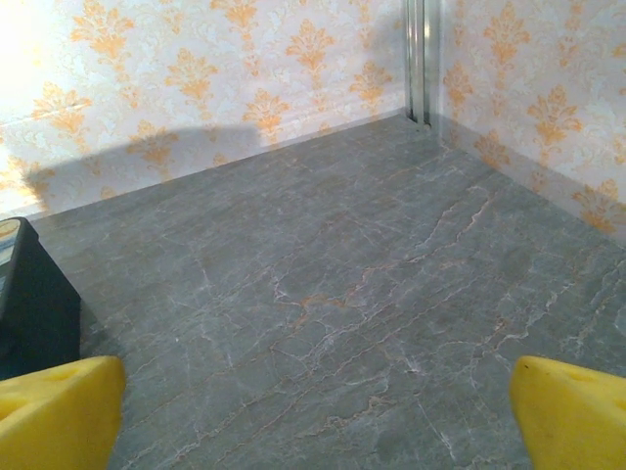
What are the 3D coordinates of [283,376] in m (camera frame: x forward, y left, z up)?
(0.213, 0.019, -0.081)

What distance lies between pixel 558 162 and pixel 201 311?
34.2cm

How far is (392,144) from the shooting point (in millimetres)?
428

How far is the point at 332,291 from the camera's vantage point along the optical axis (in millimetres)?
261

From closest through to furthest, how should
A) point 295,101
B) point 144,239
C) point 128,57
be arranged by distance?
1. point 144,239
2. point 128,57
3. point 295,101

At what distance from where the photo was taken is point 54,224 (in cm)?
40.7

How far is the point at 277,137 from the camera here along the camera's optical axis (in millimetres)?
498

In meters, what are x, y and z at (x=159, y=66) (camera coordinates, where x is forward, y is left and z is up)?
(0.417, 0.173, 0.182)

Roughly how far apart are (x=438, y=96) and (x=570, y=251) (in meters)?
0.309

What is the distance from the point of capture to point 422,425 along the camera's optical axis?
0.590 ft

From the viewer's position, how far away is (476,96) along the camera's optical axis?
0.436 metres

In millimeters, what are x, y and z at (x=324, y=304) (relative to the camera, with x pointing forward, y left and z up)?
(252, -5, -47)

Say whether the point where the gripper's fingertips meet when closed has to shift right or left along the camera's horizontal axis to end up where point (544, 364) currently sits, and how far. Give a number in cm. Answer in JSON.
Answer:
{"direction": "right", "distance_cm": 5.0}

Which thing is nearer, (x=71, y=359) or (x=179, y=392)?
(x=179, y=392)

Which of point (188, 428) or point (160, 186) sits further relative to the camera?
point (160, 186)

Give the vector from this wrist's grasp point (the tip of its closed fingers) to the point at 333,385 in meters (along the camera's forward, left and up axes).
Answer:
(0.111, -0.008, -0.047)

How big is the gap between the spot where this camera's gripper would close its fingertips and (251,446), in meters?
0.119

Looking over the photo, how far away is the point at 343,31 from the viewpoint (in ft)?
1.501

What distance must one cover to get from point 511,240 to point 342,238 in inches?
4.84

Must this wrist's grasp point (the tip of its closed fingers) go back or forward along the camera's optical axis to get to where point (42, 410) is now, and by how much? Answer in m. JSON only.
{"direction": "back", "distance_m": 0.025}

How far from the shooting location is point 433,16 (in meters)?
0.445

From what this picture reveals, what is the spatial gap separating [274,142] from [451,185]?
0.813 feet

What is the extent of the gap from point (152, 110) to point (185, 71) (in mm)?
58

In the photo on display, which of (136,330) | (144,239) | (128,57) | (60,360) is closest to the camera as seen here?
(60,360)

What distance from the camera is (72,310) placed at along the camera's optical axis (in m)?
0.271

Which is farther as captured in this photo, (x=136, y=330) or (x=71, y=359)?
(x=136, y=330)

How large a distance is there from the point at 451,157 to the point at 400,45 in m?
0.195
